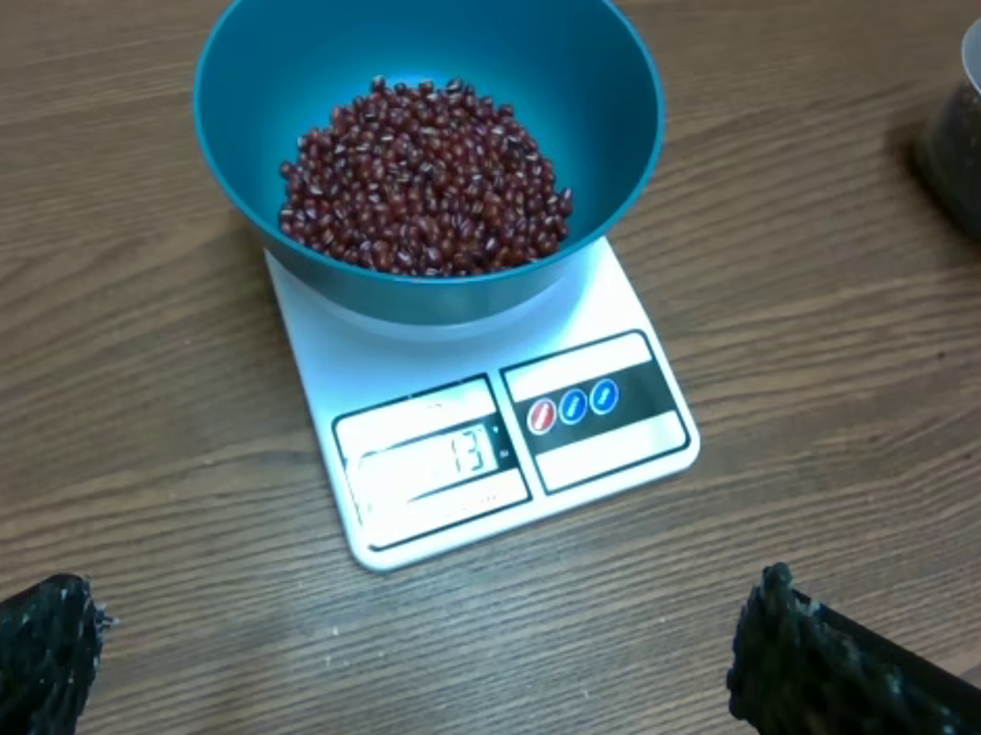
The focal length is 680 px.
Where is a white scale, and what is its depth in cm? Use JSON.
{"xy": [494, 419], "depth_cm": 27.8}
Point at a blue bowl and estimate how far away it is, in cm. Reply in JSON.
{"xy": [548, 53], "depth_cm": 29.1}
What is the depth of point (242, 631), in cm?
25.7
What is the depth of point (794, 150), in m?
0.374
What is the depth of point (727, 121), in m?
0.381
